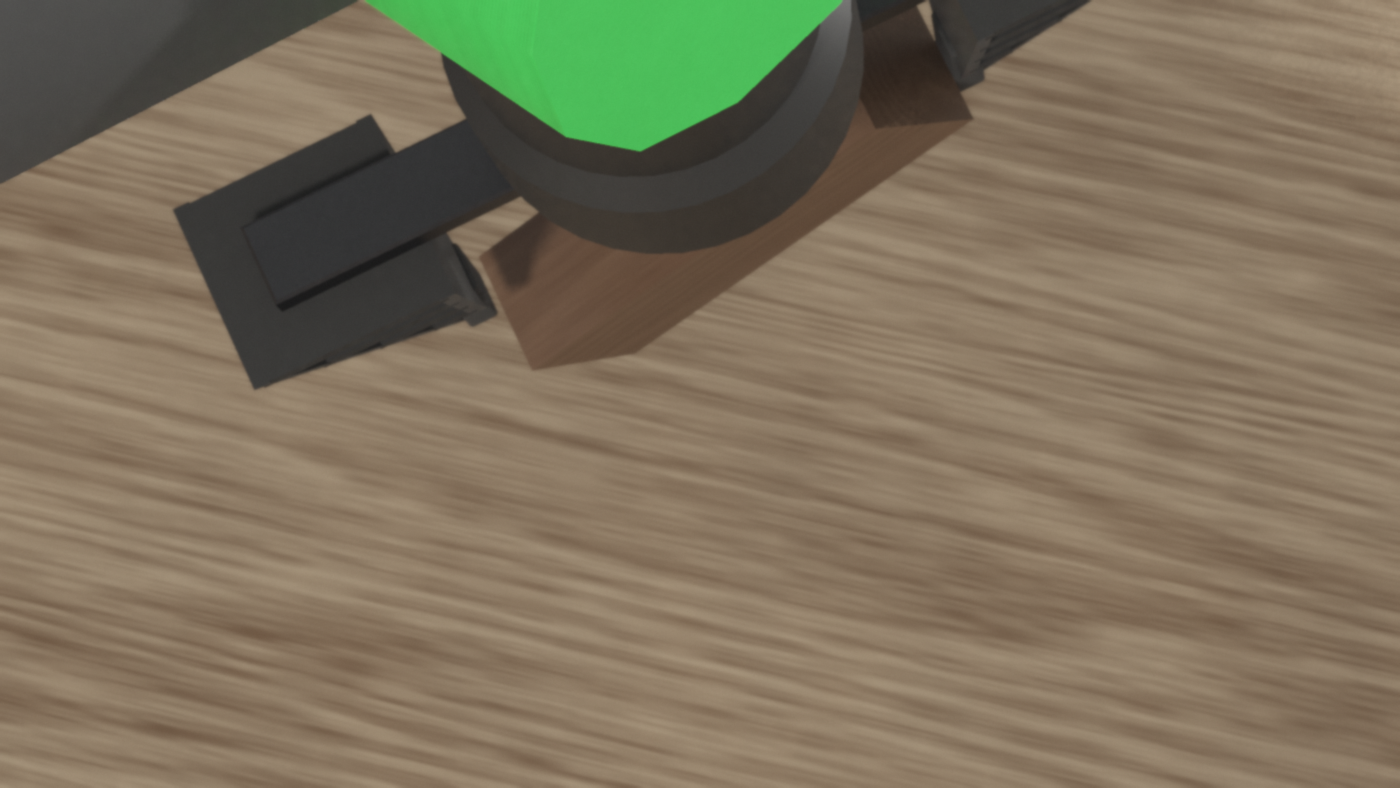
Input: Find the distance between the spot at pixel <618, 125> and the camera.
Output: roughly 15.7 inches
Input: please estimate depth for the spot at pixel <1283, 431>
Output: roughly 36.6 inches
Input: How far is the spot at pixel <522, 114> from me, looking through this camera?
Output: roughly 20.3 inches
Input: How much distance separates the camera from the spot at pixel <1219, 445>?
Output: roughly 36.5 inches
Input: For my depth test, please say which of the spot at pixel <449, 338> and the spot at pixel <493, 95> is the farther object.
Output: the spot at pixel <449, 338>
